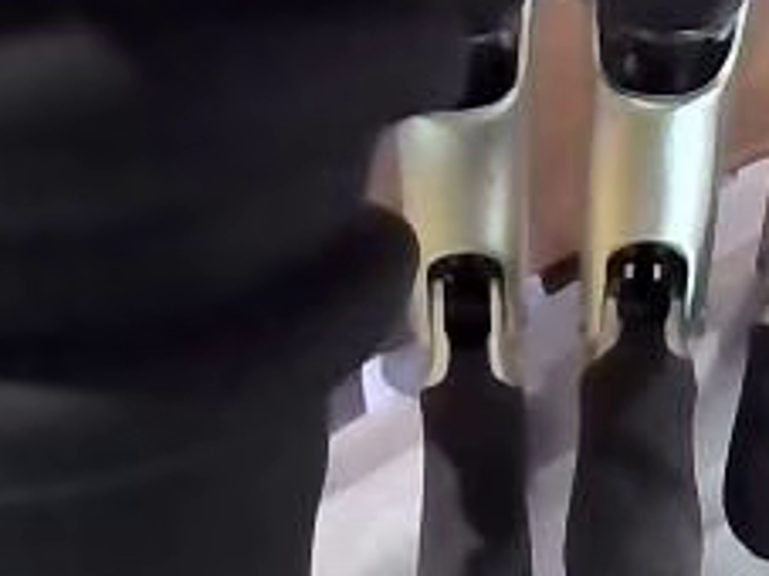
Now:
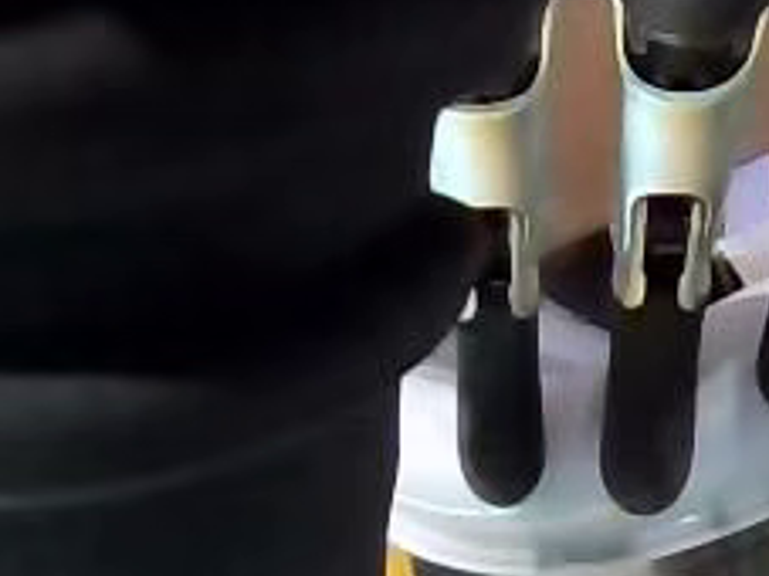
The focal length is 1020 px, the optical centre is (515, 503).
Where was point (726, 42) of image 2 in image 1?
on the gripper
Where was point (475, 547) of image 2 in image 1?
out of view
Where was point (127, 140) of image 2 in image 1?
on the gripper
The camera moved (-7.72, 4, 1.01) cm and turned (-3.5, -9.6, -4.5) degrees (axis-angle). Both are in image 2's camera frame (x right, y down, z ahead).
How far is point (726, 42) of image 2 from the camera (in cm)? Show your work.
Match in image 1: it moves with the camera, so can't triangulate
Estimated depth ≈ 10.5 cm
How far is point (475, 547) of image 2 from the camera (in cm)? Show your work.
Match in image 1: out of view, so can't triangulate
Estimated depth ≈ 16.5 cm
